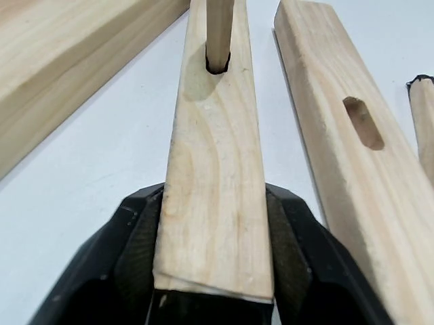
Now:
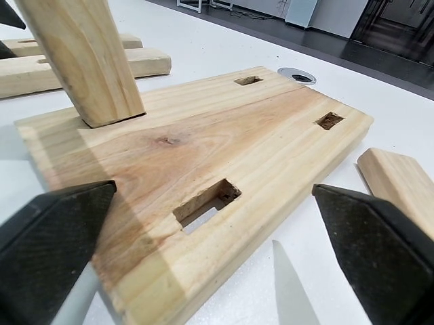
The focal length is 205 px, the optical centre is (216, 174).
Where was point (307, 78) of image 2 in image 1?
out of view
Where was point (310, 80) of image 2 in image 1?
out of view
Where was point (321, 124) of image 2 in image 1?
out of view
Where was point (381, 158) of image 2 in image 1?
[289, 8]
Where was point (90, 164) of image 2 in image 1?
out of view
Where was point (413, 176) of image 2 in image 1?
[321, 20]
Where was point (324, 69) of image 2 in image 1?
out of view
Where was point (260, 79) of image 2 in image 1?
out of view
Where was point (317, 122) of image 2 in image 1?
out of view
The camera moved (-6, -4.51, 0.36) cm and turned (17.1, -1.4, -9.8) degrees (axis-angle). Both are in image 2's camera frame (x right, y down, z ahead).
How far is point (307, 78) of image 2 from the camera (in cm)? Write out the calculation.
Same point in image 1: out of view, so can't triangulate
Depth ≈ 31.4 cm
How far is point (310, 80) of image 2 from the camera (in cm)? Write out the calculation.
Same point in image 1: out of view, so can't triangulate
Depth ≈ 31.0 cm
